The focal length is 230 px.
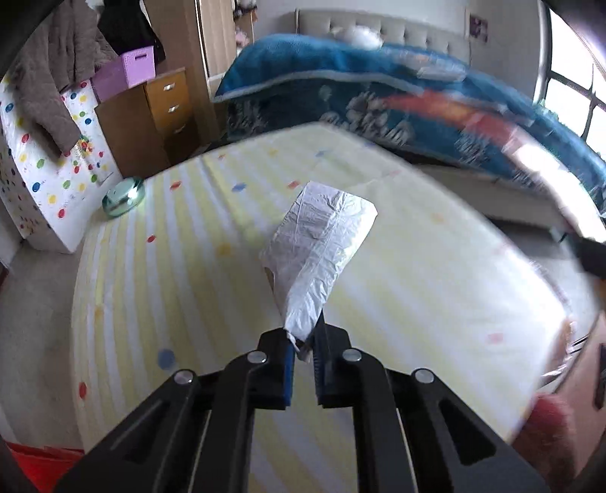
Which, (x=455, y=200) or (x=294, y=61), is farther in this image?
(x=294, y=61)

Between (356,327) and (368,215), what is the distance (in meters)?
0.067

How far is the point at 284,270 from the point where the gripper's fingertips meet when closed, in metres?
0.035

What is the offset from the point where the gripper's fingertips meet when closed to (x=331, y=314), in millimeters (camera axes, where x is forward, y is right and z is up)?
(12, 18, -2)

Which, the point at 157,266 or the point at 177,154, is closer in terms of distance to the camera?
the point at 157,266

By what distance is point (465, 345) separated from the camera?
0.119m

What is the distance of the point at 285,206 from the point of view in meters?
0.213

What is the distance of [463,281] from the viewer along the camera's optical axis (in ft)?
0.496

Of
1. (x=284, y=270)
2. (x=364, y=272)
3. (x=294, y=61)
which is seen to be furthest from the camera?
(x=294, y=61)

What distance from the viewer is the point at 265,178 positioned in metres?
0.248

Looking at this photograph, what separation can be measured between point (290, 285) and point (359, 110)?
1.575ft

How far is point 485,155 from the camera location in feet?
1.422

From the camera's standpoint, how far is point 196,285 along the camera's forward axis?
15.9 centimetres

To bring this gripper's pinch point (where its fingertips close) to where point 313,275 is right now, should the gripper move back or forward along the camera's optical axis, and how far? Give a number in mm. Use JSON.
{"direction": "back", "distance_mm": 25}

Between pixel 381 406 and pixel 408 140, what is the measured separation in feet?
1.858

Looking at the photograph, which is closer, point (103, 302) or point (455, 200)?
point (103, 302)

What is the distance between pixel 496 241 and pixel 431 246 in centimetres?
9.1

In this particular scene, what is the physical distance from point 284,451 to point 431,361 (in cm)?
9.9

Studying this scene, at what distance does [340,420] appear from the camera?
100mm

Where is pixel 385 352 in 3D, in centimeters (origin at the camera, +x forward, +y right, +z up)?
(12.3, 4.9, -5.7)

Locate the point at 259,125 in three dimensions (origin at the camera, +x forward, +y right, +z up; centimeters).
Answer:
(47.6, -9.9, 30.3)

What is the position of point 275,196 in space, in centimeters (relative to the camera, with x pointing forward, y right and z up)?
(22.4, -2.6, 5.9)

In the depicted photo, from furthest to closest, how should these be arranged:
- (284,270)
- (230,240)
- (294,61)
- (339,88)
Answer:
(339,88) > (294,61) > (230,240) > (284,270)

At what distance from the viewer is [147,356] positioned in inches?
4.83

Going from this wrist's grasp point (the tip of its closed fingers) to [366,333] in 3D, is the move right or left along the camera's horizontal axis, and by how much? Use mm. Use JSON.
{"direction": "right", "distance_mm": 39}

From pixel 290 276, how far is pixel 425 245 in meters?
0.129

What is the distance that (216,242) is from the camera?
187mm
